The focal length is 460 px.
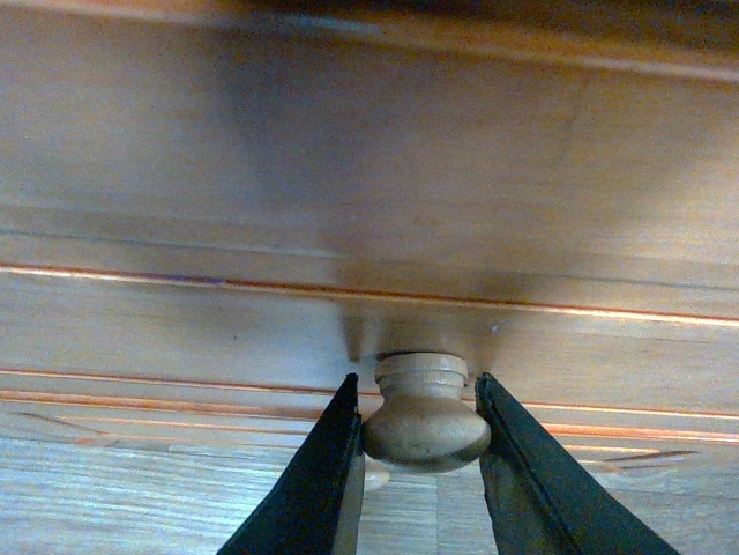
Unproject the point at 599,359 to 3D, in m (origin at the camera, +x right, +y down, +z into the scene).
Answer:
(0.043, 0.014, 0.085)

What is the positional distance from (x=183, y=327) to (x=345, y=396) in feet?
0.102

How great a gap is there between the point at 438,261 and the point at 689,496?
0.470m

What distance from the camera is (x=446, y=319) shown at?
74 mm

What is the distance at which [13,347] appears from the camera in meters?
0.090

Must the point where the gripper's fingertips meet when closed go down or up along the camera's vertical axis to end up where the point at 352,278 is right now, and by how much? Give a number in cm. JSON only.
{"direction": "up", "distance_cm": 2.3}

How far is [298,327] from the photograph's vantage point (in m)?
0.079

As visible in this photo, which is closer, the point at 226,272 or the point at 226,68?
the point at 226,68

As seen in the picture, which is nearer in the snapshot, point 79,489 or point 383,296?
point 383,296

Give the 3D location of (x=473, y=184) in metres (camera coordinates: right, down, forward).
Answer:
(0.011, -0.010, 0.048)

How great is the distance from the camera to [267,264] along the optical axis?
0.204ft

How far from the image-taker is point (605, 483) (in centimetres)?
39.4

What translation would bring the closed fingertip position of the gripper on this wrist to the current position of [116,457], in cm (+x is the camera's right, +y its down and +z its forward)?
(-21.6, 12.0, 27.3)

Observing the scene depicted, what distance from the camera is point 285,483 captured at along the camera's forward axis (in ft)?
0.222

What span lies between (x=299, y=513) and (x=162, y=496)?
368 millimetres

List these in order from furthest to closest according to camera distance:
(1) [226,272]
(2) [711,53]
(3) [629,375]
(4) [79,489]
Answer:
(4) [79,489], (3) [629,375], (1) [226,272], (2) [711,53]

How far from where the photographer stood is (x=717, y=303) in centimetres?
6.3

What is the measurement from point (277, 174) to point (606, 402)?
0.104 m

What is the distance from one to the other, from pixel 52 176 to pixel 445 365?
0.067 m

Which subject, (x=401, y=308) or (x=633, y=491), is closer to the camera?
(x=401, y=308)

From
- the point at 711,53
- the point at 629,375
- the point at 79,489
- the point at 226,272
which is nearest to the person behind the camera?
the point at 711,53

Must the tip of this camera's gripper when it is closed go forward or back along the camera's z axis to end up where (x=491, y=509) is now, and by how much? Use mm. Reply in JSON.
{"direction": "back", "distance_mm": 26}

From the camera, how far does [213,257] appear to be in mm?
62

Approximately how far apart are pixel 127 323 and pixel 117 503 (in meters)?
0.367

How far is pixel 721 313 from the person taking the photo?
2.57 inches

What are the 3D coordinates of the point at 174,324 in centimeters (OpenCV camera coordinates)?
(-3.2, 0.7, 7.6)

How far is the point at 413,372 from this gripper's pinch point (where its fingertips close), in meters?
0.016
